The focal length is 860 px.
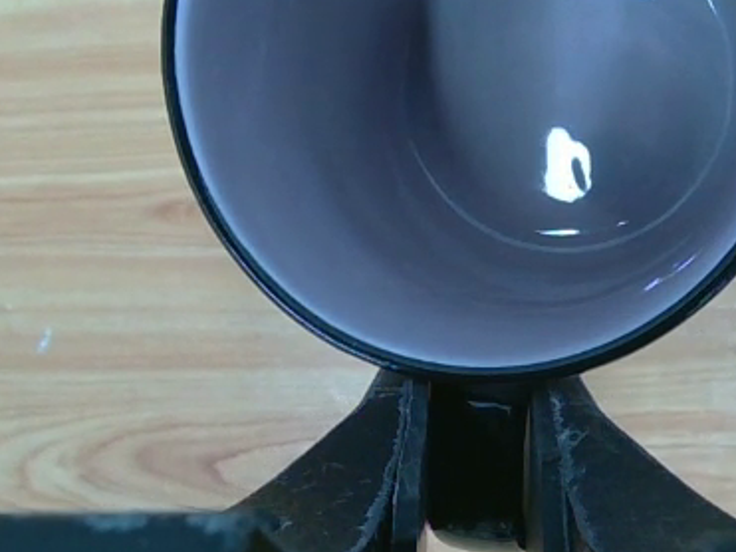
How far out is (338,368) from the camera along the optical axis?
224 mm

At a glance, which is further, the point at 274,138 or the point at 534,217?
the point at 534,217

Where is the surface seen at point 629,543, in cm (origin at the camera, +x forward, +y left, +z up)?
(6.6, -2.1, -2.1)

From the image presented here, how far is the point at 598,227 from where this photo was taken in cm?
14.6

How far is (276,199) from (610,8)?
64 millimetres

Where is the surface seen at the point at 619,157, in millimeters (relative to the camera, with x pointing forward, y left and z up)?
(142, -43, 20)

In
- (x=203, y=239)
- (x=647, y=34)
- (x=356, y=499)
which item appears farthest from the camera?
(x=203, y=239)

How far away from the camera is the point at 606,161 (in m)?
0.14

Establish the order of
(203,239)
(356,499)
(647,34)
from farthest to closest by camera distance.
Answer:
(203,239) → (647,34) → (356,499)

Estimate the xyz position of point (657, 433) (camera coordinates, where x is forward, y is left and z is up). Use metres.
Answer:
(0.203, -0.071, -0.039)

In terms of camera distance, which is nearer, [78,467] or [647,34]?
[647,34]

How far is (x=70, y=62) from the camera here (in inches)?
9.23

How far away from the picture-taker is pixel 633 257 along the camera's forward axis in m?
0.14

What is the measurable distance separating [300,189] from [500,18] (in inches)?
1.90

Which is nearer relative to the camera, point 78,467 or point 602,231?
point 602,231

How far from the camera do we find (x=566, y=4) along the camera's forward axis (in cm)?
14.1

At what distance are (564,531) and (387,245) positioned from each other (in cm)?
6.9

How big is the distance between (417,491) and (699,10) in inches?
3.62

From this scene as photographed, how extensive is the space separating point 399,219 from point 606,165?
0.121ft

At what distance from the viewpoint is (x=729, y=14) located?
125mm

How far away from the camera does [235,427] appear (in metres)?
0.23

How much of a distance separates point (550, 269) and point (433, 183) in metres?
0.03

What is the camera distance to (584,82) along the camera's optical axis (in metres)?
0.14
